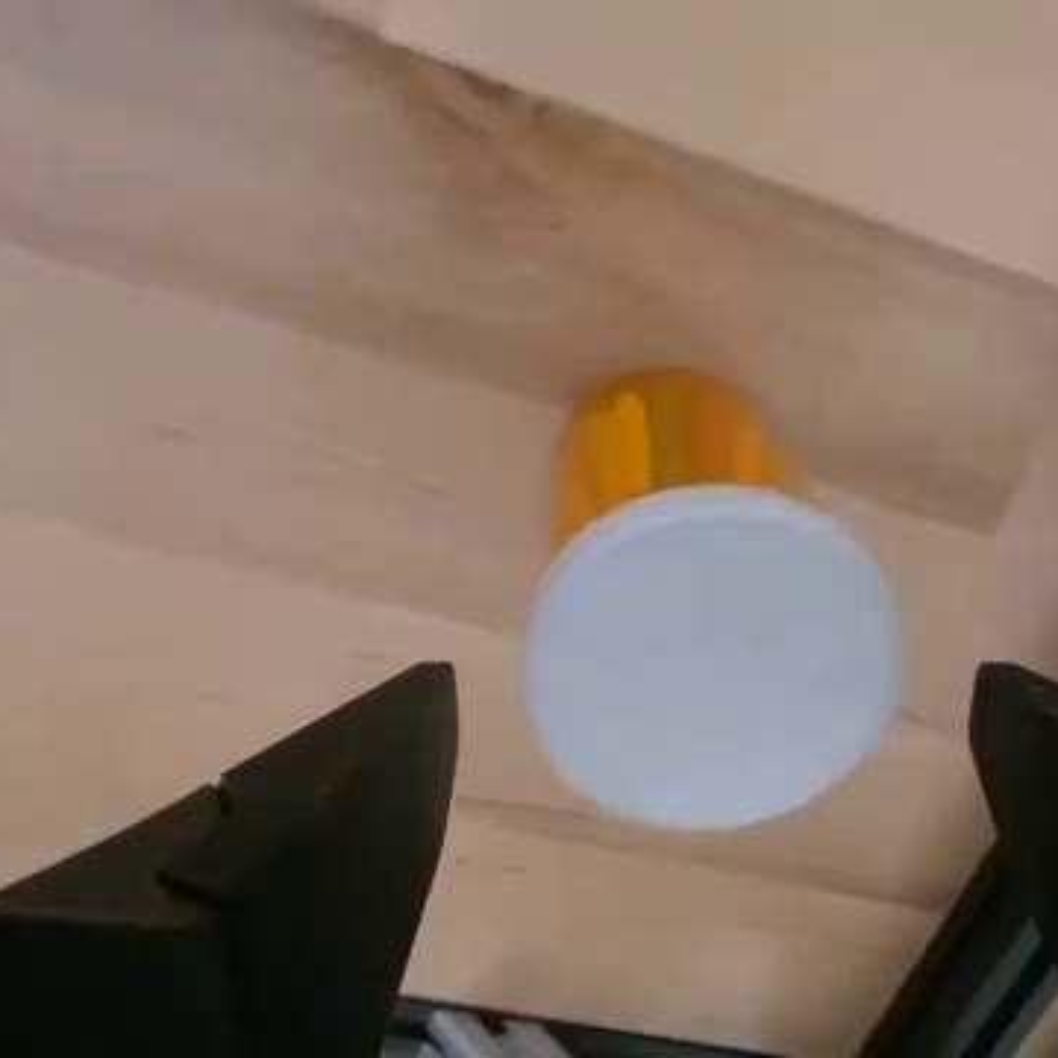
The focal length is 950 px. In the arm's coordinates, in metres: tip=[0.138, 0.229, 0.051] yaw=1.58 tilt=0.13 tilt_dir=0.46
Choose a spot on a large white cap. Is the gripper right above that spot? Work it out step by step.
Large white cap: at (712, 636)
Spot straight below the gripper: (728, 689)
Gap right in the image ≈ -0.003 m
Gap up in the image ≈ 0.007 m
Image right, in the arm's axes = (cos(yaw), sin(yaw)) = (cos(1.58), sin(1.58)) = (-0.009, 1.000)
Image up, in the arm's axes = (-sin(yaw), cos(yaw)) = (-1.000, -0.009)
Move = gap right · image right + gap up · image up = -0.003 · (-0.009, 1.000) + 0.007 · (-1.000, -0.009) = (-0.007, -0.003) m
New position = tip + move = (0.138, 0.229) + (-0.007, -0.003) = (0.131, 0.226) m
Length of the move = √((-0.007)² + (-0.003)²) = 0.008 m
Lined up (within 0.02 m)? 0.008 < 0.02, so yes
